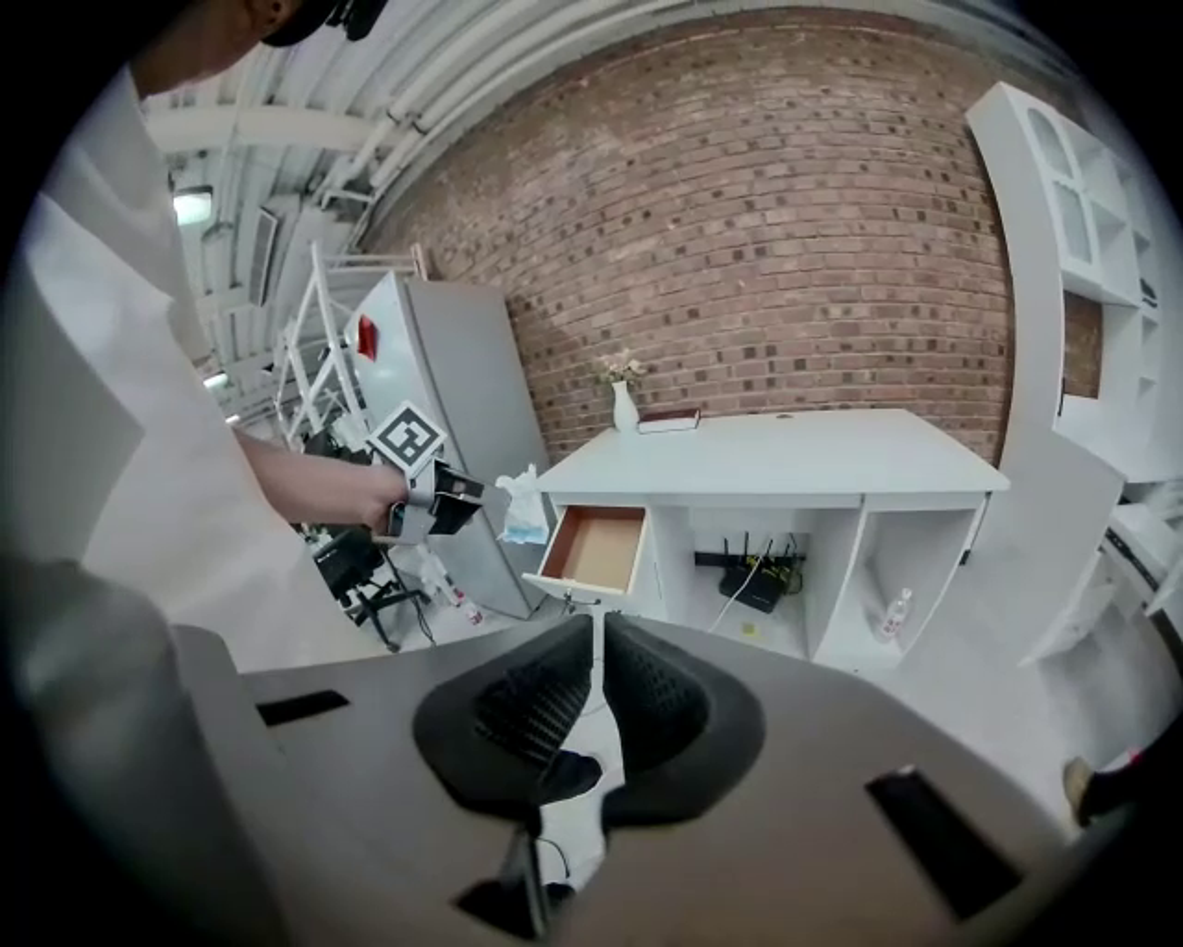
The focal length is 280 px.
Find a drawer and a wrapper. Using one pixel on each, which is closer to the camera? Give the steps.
Drawer: at (597, 546), depth ≈ 92.0 cm
Wrapper: at (522, 504), depth ≈ 40.3 cm
Depths: 40.3 < 92.0
Closer to the camera: wrapper
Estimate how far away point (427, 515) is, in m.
0.313
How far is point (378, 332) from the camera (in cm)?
85.8
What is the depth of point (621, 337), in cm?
113.6
